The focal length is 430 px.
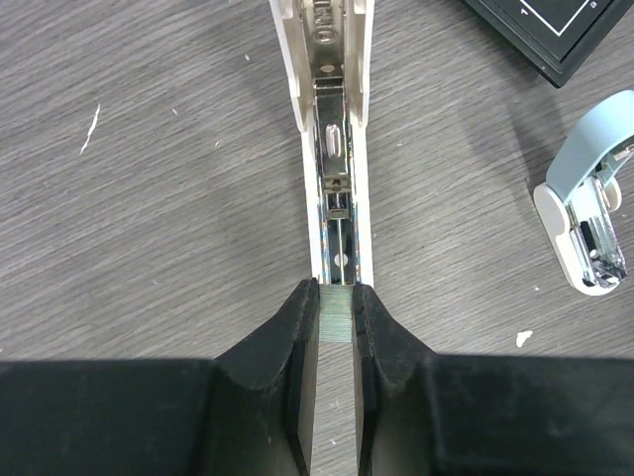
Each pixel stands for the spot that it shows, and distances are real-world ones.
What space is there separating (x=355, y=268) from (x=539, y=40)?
123 millimetres

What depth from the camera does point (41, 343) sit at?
231 mm

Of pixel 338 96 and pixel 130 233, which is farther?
pixel 130 233

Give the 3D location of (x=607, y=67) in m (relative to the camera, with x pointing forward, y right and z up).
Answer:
(0.193, 0.138, 0.080)

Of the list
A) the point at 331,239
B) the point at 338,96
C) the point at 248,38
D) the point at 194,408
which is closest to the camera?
the point at 194,408

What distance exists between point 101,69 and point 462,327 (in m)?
0.217

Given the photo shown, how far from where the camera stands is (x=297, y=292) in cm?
13.1

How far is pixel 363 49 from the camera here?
0.129m

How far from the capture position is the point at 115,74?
20.6cm

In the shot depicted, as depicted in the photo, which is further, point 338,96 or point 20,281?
point 20,281

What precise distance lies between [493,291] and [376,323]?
137 mm

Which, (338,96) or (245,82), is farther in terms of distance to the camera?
(245,82)

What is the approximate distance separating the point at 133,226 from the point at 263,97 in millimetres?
91

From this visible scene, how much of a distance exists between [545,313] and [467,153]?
9.3 cm

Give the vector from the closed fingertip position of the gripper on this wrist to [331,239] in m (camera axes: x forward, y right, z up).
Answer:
(0.030, 0.000, 0.018)

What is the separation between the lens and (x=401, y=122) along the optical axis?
203mm

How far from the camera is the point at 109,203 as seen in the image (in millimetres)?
217

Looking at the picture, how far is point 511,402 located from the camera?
0.031m

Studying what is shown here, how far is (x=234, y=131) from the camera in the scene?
0.208 metres

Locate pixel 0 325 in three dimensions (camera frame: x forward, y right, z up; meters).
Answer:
(0.230, -0.165, -0.046)

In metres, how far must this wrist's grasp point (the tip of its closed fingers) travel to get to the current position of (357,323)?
0.046

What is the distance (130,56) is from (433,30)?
14.2 centimetres

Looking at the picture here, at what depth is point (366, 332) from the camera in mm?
95

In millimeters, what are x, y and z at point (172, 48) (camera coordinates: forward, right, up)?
(203, -67, 88)

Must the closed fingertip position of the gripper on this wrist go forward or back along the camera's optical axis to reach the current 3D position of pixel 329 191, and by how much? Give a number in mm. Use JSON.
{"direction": "forward", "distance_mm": 29}

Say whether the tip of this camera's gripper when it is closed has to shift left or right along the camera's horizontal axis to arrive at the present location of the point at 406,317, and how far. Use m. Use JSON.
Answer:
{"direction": "right", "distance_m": 0.041}

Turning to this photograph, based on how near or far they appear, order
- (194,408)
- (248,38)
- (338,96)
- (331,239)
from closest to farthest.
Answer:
(194,408) → (338,96) → (331,239) → (248,38)
